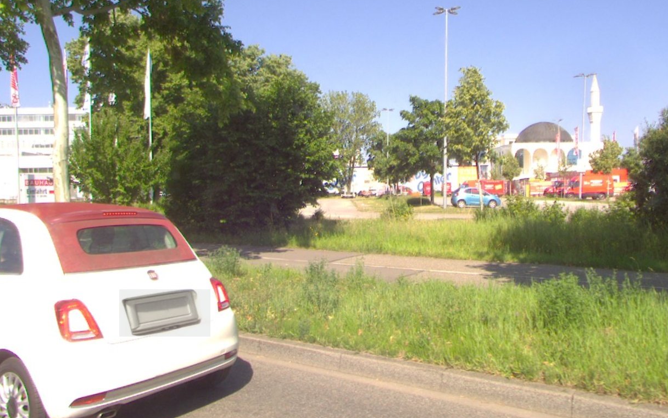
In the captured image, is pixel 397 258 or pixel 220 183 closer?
pixel 397 258

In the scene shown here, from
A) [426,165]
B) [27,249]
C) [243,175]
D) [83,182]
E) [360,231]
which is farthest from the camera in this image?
[426,165]

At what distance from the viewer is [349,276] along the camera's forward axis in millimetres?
9530

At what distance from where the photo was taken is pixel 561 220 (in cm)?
1378

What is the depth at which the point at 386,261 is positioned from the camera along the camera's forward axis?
1240 cm

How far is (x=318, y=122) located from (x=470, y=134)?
644cm

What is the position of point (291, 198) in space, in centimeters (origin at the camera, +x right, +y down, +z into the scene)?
(-142, -35, 1825)

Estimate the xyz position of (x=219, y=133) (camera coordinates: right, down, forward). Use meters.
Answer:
(-3.55, -2.23, 16.87)

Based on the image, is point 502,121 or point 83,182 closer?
point 502,121

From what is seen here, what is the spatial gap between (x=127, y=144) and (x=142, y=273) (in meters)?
21.6

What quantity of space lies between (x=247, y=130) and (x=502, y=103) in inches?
420

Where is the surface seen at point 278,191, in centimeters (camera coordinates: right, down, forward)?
(-181, -57, 1763)

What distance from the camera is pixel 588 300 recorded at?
5.83m

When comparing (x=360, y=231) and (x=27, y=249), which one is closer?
(x=27, y=249)

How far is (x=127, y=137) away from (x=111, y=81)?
9.48 m

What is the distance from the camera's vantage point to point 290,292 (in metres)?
7.38

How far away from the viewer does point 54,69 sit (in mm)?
11134

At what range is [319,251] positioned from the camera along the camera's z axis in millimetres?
14773

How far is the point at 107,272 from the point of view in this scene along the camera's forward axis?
11.9ft

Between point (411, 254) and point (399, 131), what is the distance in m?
27.5

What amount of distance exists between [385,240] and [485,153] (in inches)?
368

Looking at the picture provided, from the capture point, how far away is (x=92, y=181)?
23.5m

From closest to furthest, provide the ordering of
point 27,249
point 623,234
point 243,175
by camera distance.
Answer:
1. point 27,249
2. point 623,234
3. point 243,175
